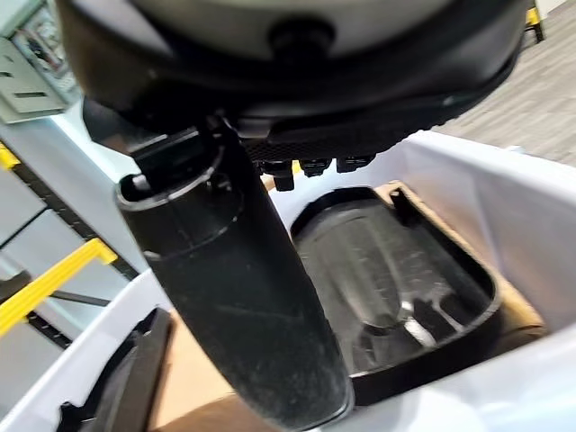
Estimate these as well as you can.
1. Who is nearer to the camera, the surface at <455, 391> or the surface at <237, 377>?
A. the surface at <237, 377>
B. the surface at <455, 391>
A
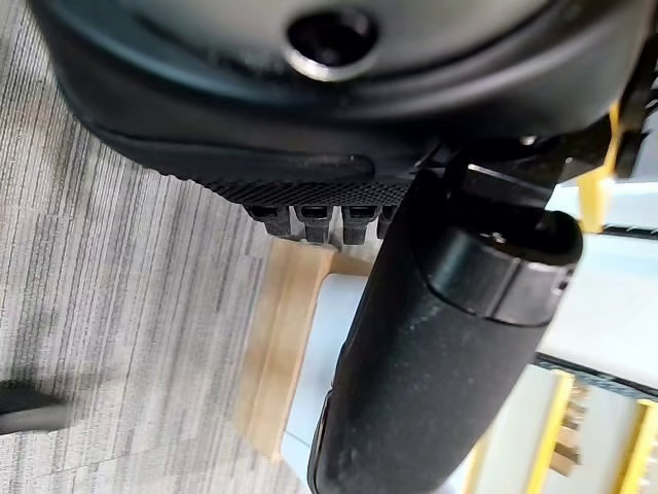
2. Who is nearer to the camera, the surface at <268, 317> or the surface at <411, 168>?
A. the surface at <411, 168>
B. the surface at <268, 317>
A
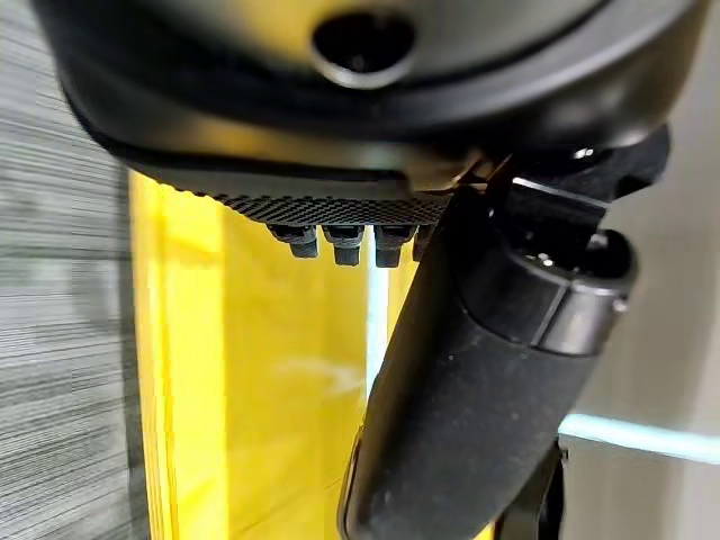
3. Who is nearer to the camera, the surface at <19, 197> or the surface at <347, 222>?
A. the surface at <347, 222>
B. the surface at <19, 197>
A
